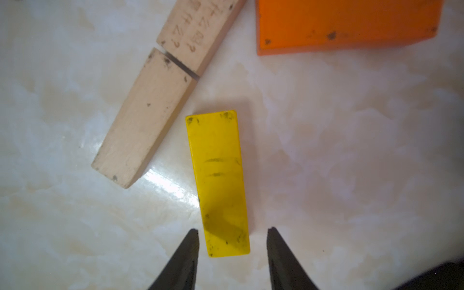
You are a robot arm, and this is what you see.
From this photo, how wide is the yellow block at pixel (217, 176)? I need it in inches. 1.1 inches
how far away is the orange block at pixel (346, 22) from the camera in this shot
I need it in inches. 3.2 inches
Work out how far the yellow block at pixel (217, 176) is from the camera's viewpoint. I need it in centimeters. 9.2 centimeters
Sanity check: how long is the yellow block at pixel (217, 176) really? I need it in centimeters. 8.3 centimeters
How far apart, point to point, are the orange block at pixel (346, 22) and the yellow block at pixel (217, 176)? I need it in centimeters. 10.0 centimeters
